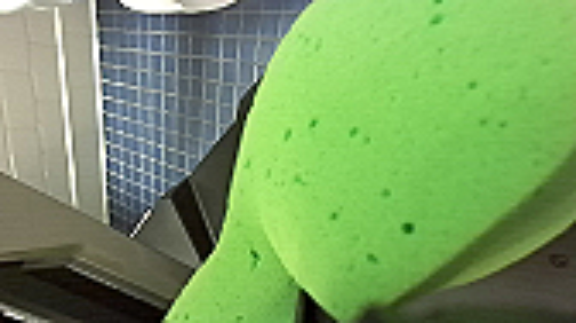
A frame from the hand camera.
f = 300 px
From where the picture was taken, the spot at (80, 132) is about 98.7 cm away.
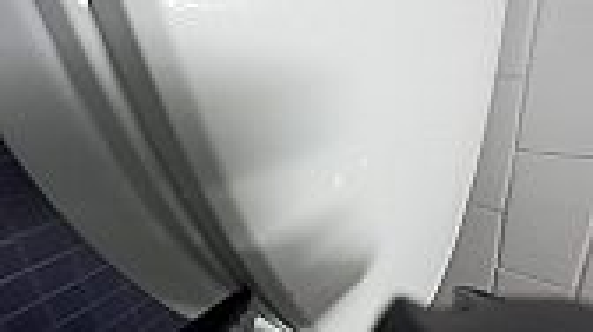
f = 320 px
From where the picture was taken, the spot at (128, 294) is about 55.5 cm away.
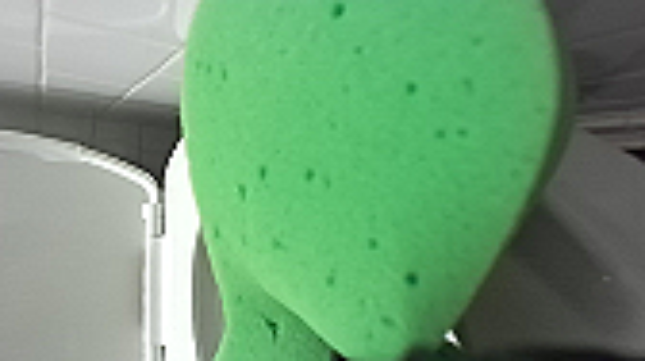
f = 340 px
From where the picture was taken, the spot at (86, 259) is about 40.2 cm away.
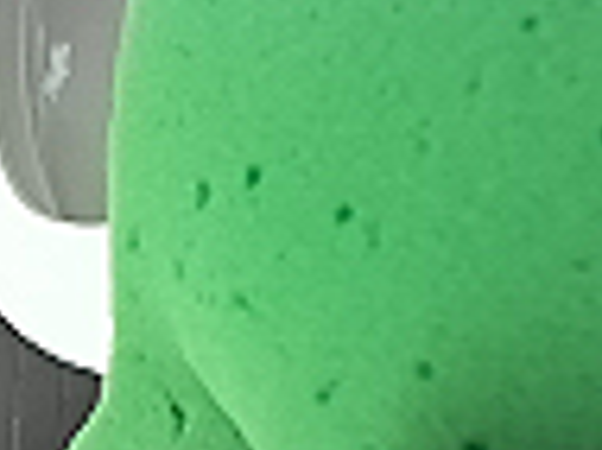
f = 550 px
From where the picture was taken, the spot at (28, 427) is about 87.1 cm away.
